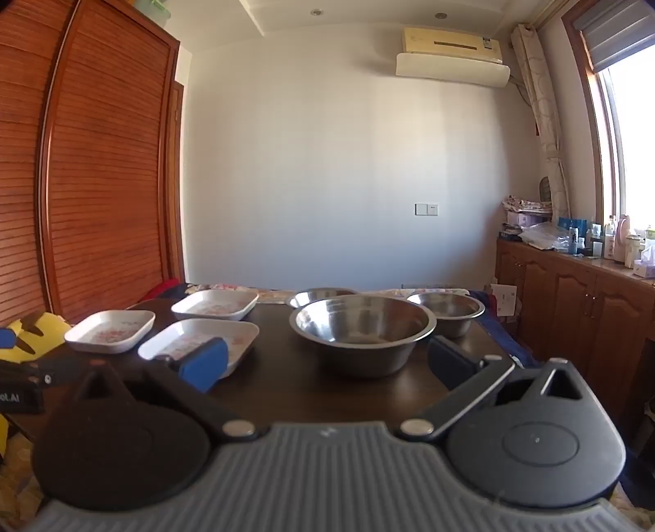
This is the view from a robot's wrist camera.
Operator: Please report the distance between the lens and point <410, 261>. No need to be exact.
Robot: 2.2m.
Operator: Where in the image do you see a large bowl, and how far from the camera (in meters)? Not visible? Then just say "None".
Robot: <362, 334>, 0.4m
